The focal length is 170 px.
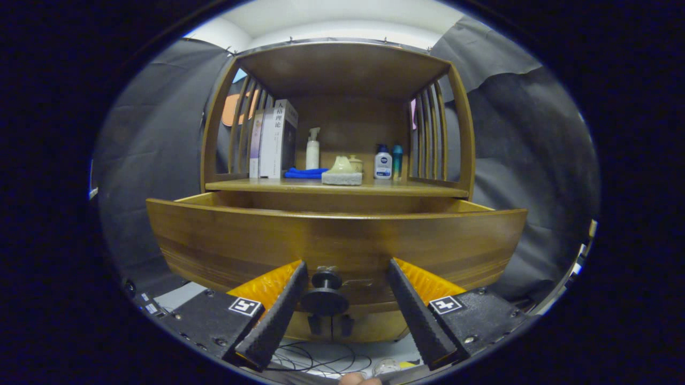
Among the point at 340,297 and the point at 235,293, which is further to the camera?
the point at 340,297

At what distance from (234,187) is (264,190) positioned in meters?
0.066

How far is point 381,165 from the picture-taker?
1.896 ft

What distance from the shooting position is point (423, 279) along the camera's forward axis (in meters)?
0.103

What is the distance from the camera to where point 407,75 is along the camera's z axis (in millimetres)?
367

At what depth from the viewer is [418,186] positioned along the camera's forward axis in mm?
366

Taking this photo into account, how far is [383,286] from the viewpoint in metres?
0.152

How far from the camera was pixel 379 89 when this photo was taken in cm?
49.2

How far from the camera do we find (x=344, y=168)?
1.004 feet

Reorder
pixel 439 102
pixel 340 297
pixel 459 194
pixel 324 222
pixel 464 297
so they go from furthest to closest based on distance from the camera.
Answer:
1. pixel 439 102
2. pixel 459 194
3. pixel 324 222
4. pixel 340 297
5. pixel 464 297

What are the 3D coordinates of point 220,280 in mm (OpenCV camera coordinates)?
(-163, 127, 144)

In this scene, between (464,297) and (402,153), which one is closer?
(464,297)

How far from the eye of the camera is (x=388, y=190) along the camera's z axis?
27.7 cm

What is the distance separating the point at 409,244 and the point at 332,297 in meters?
0.085

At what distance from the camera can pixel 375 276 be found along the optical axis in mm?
149

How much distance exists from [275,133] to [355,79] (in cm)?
32.3

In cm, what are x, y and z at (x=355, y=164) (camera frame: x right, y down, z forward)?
(2.6, -10.7, 53.5)

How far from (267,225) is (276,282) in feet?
0.186

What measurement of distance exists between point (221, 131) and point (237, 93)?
35.6 cm

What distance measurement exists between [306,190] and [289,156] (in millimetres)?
315

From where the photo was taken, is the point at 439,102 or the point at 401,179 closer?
the point at 439,102

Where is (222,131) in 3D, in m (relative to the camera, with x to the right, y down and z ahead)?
(-0.849, -0.497, 0.861)

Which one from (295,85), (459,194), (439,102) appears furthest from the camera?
(295,85)
